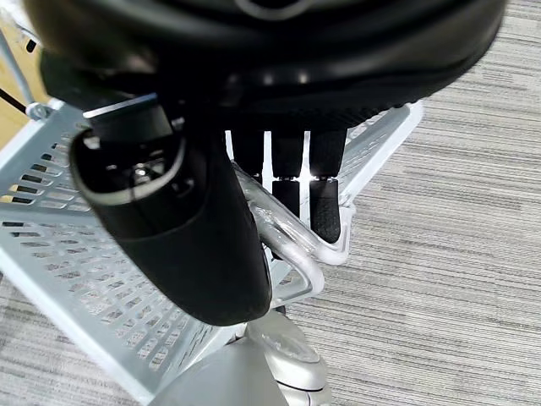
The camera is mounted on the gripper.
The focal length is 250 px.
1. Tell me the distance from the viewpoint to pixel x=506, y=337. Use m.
Roughly 0.524 m.
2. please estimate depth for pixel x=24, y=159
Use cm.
Roughly 23.9 cm.
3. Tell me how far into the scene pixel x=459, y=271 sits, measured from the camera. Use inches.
Roughly 22.4 in.
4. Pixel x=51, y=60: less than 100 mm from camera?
Yes.
